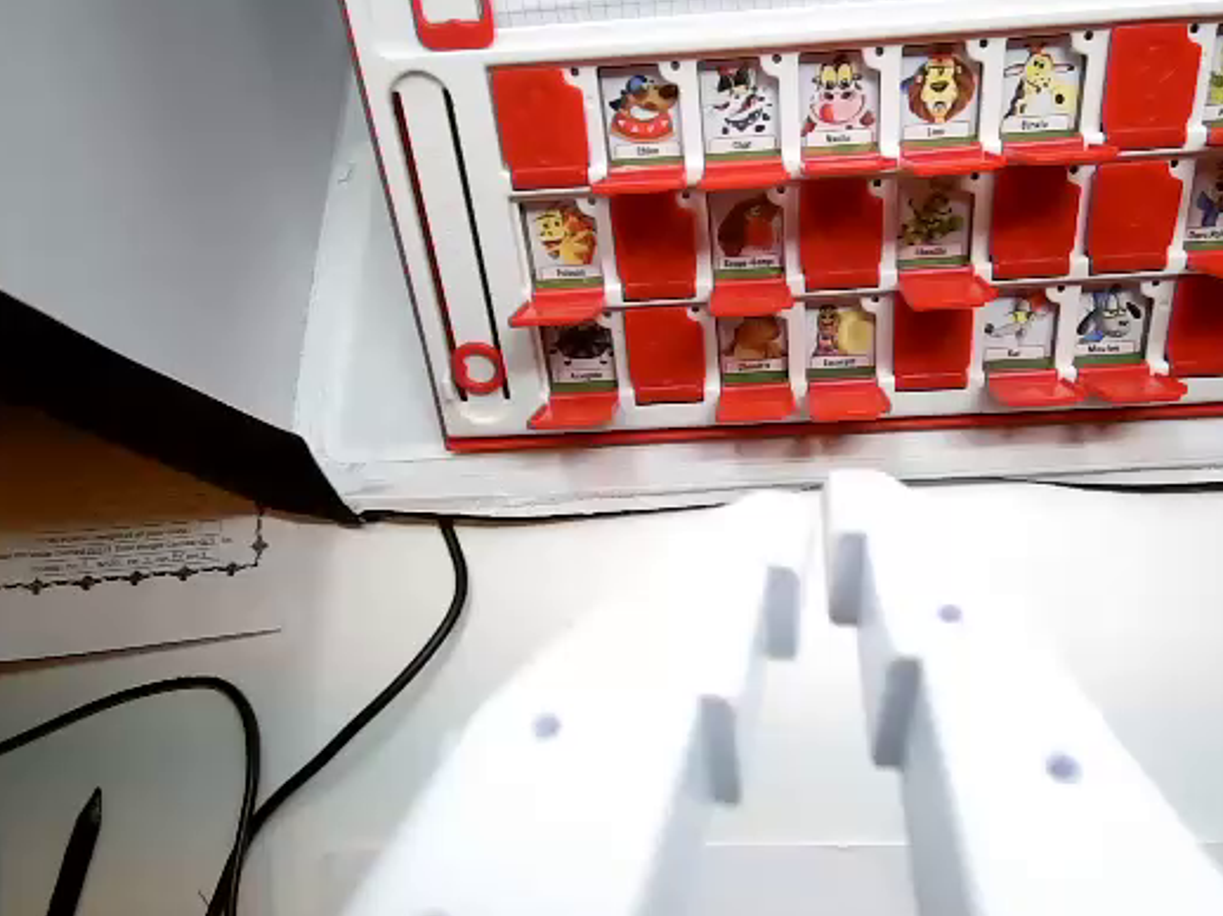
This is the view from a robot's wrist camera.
Operator: What's the actual width across the dog card at column 643, row 131?
Robot: ~23 mm
